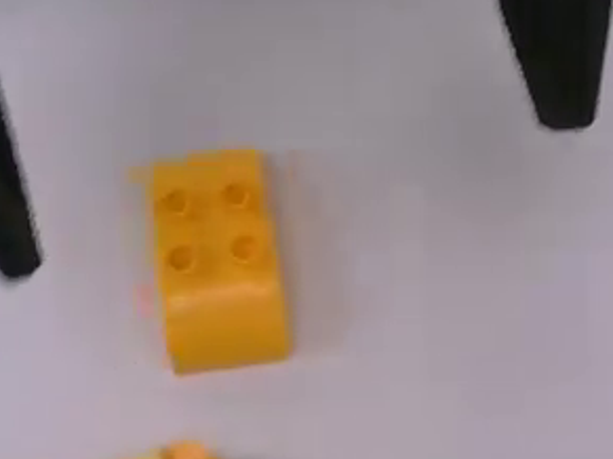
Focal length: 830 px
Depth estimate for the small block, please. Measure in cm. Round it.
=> ~21 cm
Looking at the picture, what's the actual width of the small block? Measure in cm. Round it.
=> ~3 cm
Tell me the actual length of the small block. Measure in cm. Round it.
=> ~6 cm
